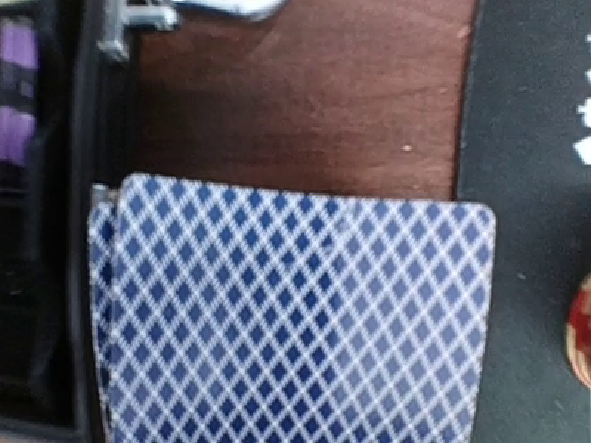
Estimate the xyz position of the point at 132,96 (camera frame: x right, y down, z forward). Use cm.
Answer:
(-3.8, -3.0, 11.0)

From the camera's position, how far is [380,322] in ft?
0.227

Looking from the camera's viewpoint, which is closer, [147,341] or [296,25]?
[147,341]

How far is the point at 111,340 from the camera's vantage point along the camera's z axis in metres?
0.067

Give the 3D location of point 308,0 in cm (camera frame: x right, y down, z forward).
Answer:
(0.3, -5.7, 12.0)

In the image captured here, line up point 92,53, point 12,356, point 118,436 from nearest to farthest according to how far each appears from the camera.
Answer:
1. point 118,436
2. point 92,53
3. point 12,356

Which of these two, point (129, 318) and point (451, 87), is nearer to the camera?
point (129, 318)

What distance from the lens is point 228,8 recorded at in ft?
0.342

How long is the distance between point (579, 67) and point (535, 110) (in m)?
0.021

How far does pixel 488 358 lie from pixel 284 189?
70 millimetres

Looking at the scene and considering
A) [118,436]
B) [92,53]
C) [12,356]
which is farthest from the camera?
[12,356]

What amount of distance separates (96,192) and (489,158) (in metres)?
0.093

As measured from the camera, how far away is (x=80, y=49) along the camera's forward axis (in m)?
0.087

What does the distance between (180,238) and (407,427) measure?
0.043 m

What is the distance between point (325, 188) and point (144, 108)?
5.1cm

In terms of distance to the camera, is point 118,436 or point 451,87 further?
point 451,87

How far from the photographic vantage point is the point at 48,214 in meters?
0.086

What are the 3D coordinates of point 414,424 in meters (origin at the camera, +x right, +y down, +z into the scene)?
(0.018, 0.030, 0.069)

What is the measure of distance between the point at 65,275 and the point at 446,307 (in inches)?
2.77

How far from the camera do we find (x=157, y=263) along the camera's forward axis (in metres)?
0.068

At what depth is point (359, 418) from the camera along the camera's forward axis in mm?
68

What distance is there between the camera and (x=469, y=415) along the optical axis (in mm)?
69

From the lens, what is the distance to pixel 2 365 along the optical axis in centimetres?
10.5
